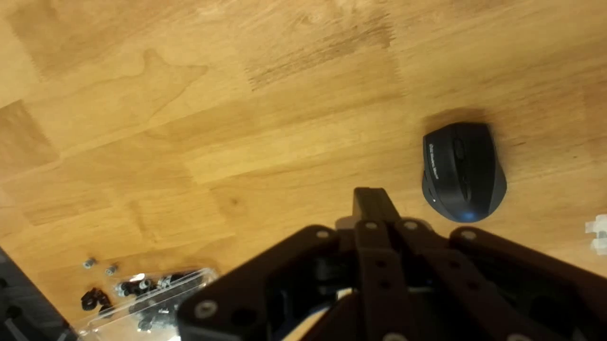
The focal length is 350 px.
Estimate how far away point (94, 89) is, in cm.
37.0
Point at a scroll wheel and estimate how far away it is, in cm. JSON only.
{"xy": [458, 143], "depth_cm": 29.5}
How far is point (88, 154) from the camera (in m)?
0.41
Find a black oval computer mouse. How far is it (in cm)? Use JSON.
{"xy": [464, 178], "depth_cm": 29.6}
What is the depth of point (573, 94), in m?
0.28
